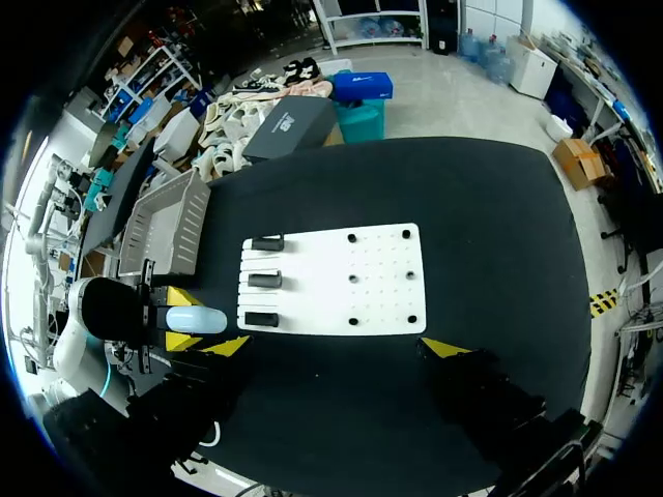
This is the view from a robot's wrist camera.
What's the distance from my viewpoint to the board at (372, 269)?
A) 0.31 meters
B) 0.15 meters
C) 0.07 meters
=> A
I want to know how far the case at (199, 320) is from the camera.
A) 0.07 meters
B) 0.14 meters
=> B
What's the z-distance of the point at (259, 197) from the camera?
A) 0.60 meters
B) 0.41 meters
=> B
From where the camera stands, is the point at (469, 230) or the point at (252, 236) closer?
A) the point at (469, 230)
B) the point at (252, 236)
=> A
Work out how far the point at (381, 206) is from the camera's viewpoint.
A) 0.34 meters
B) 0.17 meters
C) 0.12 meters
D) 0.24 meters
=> A
